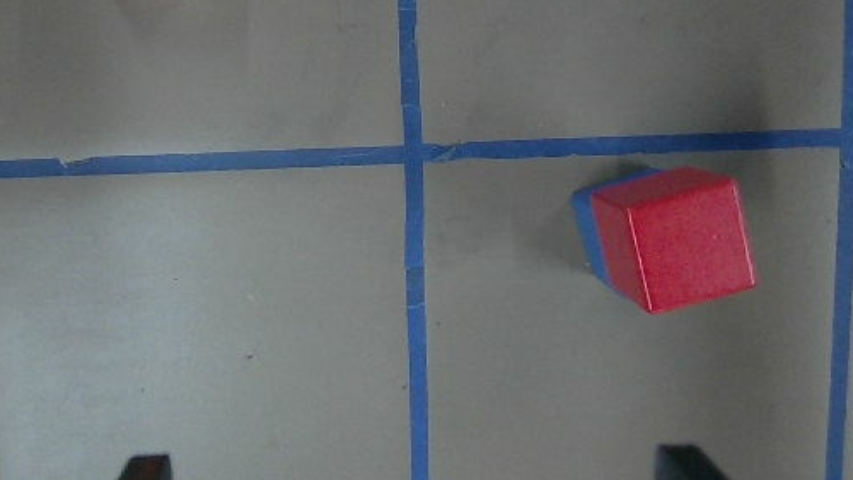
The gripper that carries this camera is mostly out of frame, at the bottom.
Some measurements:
Could you estimate how far the red block located at (674, 233) is from the fingertips of the gripper (cm)? 22
